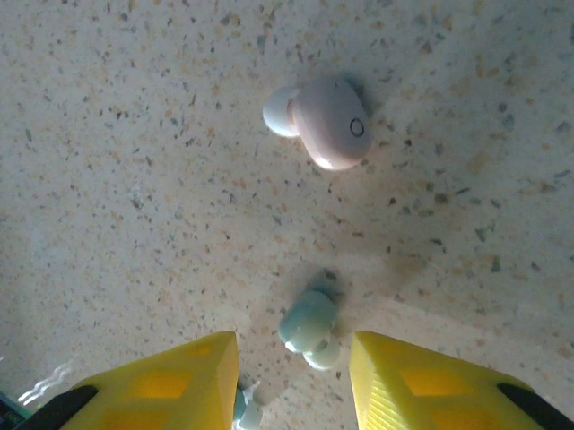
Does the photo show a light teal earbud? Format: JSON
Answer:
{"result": true}
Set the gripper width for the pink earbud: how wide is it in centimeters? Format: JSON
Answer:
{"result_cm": 1.6}
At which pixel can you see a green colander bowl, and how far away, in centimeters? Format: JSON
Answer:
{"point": null, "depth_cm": null}
